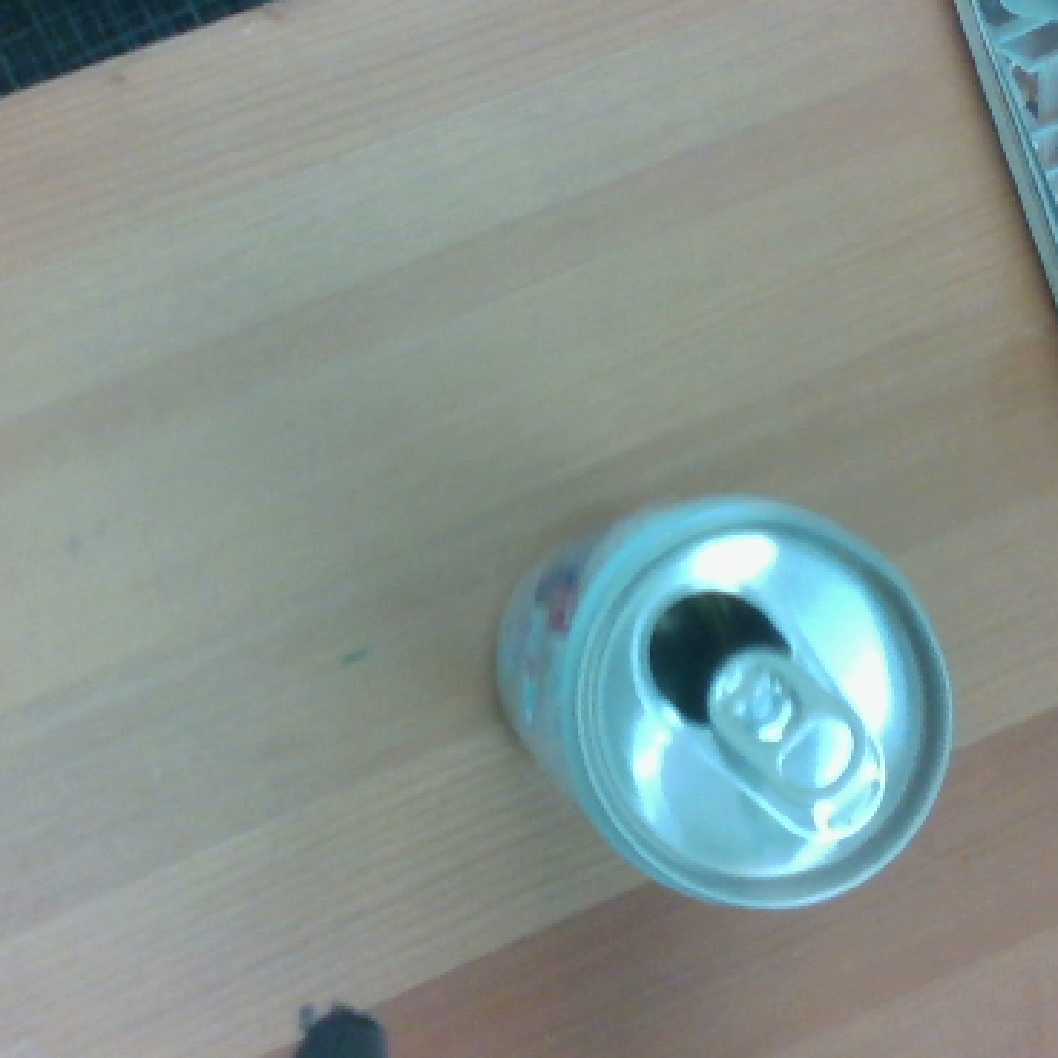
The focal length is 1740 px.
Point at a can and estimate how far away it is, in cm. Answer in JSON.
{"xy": [723, 671], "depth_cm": 24.4}
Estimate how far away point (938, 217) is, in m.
0.398
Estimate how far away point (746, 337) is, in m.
0.391
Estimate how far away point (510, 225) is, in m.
0.390
